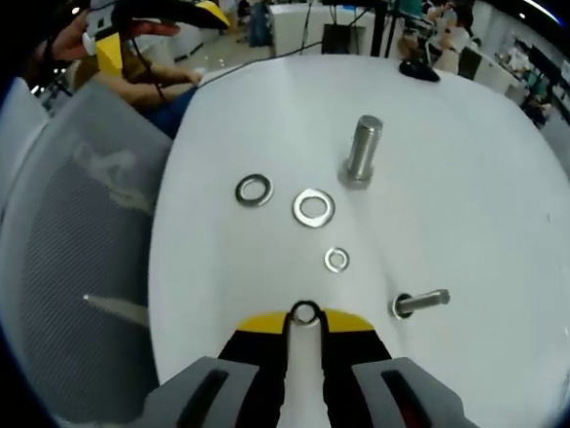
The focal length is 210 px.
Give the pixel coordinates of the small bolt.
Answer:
(421, 301)

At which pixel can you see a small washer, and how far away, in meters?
[306, 311], 0.125 meters

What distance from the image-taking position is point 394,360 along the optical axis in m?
0.050

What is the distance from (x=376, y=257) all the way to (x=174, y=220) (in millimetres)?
186

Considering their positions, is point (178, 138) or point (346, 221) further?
point (178, 138)

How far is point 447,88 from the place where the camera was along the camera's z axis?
292 millimetres

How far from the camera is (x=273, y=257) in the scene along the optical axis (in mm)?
156

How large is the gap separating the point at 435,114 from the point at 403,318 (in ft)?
0.993

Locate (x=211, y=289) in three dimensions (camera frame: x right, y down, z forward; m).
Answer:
(-0.059, 0.059, 0.148)

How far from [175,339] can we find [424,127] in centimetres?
36.7

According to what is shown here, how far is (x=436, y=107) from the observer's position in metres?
0.244

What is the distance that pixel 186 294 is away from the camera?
5.82 inches

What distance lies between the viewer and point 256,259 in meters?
0.157

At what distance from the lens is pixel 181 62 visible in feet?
9.303

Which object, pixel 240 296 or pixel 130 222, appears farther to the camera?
pixel 130 222

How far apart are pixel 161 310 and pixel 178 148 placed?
197 mm

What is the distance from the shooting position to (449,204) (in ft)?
0.522

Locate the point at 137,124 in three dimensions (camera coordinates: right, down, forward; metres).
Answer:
(-0.193, -0.117, 0.200)

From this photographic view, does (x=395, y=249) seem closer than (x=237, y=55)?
Yes
